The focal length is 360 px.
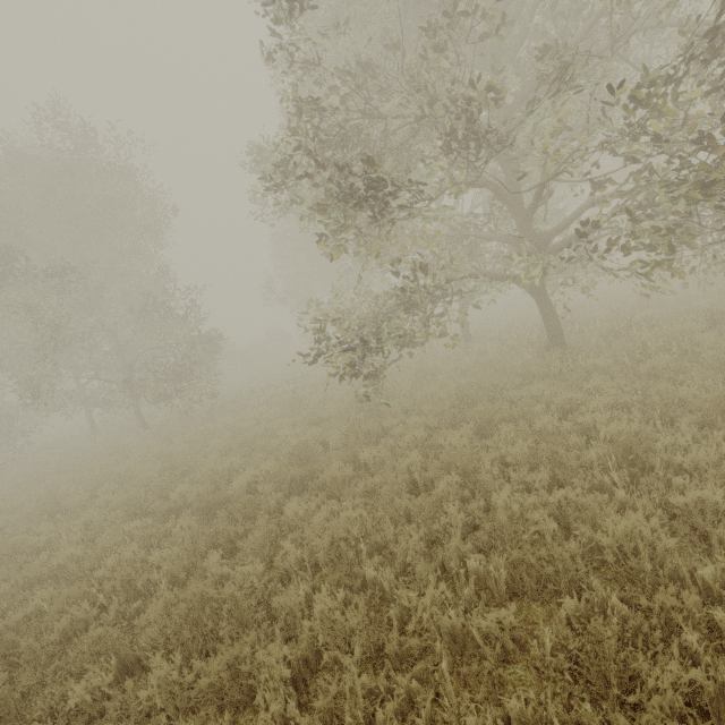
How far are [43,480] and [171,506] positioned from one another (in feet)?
36.6

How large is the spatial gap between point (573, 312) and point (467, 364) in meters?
6.42

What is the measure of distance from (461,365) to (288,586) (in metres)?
9.26

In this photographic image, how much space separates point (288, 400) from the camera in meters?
14.6

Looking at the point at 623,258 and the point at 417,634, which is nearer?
the point at 417,634

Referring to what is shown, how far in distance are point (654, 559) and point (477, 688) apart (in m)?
2.09

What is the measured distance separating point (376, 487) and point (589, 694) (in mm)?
4083

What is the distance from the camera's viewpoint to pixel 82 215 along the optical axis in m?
16.5

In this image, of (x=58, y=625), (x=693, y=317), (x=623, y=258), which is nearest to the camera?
(x=58, y=625)

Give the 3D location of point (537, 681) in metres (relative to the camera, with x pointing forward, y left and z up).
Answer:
(2.99, -1.44, -2.63)

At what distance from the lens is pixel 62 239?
1758 centimetres

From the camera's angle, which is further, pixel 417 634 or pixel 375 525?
pixel 375 525

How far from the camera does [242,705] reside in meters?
3.55

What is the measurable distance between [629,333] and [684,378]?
276 cm

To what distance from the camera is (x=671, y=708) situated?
8.23 feet

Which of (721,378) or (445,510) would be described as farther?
(721,378)

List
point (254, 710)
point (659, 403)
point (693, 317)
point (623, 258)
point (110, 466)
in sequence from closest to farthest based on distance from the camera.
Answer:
point (254, 710)
point (659, 403)
point (693, 317)
point (110, 466)
point (623, 258)

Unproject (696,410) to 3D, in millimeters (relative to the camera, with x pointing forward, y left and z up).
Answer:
(5617, -5170, -746)

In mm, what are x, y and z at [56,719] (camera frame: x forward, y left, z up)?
(3836, 3243, -3782)

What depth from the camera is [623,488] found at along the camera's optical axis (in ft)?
15.2

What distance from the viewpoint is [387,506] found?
17.7 feet

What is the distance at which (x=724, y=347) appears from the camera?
736 centimetres

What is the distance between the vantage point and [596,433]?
6.25 m
